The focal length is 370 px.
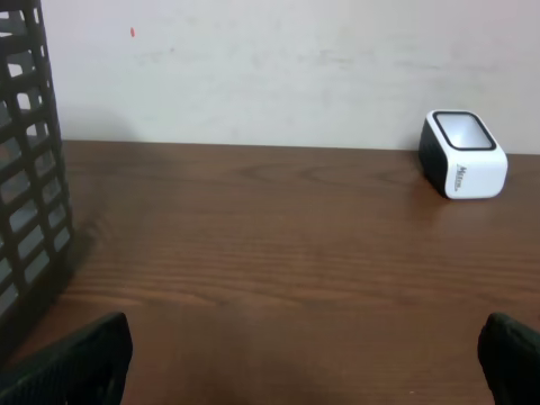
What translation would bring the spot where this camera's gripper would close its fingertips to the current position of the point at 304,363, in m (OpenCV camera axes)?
(0.018, 0.087, 0.177)

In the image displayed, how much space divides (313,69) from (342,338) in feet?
1.329

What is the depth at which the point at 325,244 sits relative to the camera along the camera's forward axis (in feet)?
1.288

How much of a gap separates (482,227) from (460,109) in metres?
0.246

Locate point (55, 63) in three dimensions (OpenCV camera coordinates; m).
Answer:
(-0.311, -0.203, 0.562)

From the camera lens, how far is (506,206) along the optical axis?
461 mm

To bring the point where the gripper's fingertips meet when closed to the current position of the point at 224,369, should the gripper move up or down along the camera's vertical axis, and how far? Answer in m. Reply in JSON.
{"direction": "down", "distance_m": 0.088}

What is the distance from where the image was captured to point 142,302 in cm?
32.5

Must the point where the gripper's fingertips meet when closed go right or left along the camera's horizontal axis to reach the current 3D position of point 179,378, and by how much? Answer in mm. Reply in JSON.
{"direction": "left", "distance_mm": 72}

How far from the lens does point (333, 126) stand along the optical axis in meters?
0.595

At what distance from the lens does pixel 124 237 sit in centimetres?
40.2

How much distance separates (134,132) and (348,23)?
37.2cm

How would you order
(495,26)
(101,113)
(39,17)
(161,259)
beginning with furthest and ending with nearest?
(101,113)
(495,26)
(161,259)
(39,17)

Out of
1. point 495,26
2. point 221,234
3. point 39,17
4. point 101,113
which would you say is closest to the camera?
point 39,17

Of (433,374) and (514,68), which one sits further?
(514,68)

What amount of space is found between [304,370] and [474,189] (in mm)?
344

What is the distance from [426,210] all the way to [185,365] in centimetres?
33.5

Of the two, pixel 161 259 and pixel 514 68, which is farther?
pixel 514 68

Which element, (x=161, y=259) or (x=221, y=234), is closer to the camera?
(x=161, y=259)

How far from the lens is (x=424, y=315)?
309 mm

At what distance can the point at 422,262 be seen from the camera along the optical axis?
36.7 centimetres

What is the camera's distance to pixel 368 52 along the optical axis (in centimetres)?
53.4

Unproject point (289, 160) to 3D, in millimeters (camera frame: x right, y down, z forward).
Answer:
(32, -65, 566)

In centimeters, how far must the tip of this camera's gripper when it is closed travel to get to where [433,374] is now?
22.4

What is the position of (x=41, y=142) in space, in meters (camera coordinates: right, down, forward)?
(-0.159, -0.042, 0.270)

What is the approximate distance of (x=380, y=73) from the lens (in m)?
0.549

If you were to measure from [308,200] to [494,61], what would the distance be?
375 millimetres
